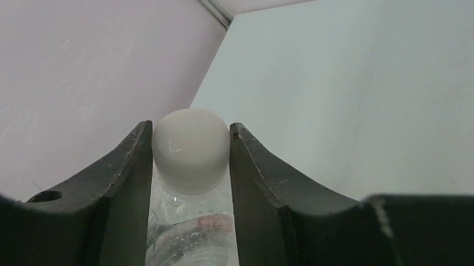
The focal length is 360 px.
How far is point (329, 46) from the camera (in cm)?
70.5
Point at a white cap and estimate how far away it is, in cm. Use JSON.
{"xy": [191, 138], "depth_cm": 14.0}
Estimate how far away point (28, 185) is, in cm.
73.7
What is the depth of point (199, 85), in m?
0.94
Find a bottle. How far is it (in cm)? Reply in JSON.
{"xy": [185, 264], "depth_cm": 18.1}
